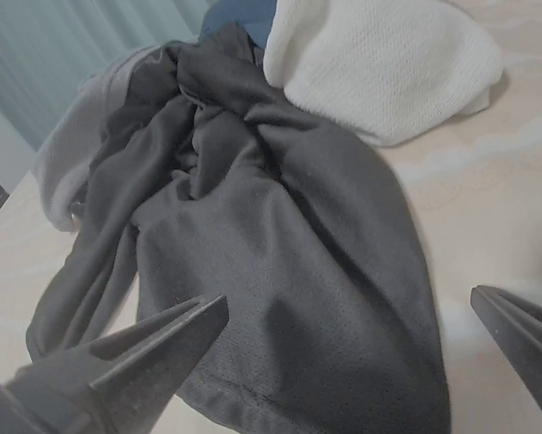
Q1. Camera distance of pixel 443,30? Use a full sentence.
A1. The estimated depth of pixel 443,30 from the camera is 10.2cm.

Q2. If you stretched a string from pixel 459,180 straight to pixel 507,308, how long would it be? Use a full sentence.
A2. A string stretched from pixel 459,180 to pixel 507,308 would measure 6.9cm.

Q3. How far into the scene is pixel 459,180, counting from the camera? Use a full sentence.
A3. The picture puts pixel 459,180 at a depth of 10.4cm.

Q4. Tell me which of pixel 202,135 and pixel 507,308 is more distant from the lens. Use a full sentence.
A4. Comparing how far pixel 202,135 and pixel 507,308 are from the camera, the farther is pixel 202,135.

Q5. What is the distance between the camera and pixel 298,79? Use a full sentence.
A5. Pixel 298,79 lies at roughly 14.3cm from the camera.

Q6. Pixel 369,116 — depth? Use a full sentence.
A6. Along the camera's viewing axis, pixel 369,116 is 13.1cm out.

